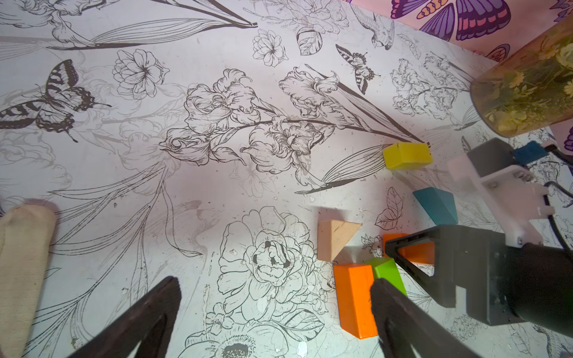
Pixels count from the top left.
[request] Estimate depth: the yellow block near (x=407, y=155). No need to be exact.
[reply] 284 millimetres
